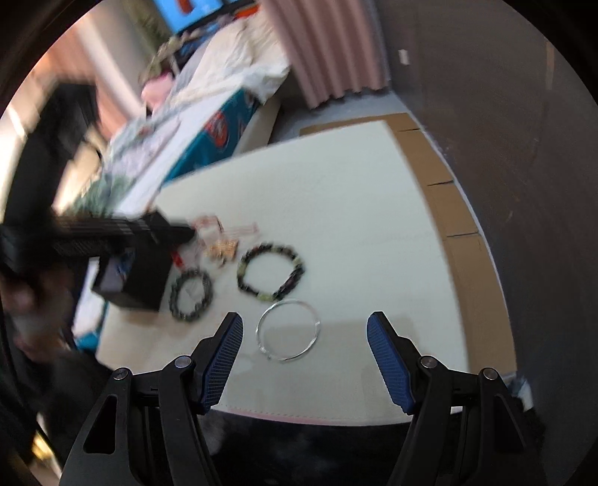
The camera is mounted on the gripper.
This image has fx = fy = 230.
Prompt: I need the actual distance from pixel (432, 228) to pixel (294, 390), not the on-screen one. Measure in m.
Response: around 0.171 m

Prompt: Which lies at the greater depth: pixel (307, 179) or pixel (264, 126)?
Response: pixel (264, 126)

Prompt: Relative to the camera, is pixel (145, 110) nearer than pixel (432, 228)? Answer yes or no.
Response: no

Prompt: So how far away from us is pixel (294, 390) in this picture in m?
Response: around 0.143 m

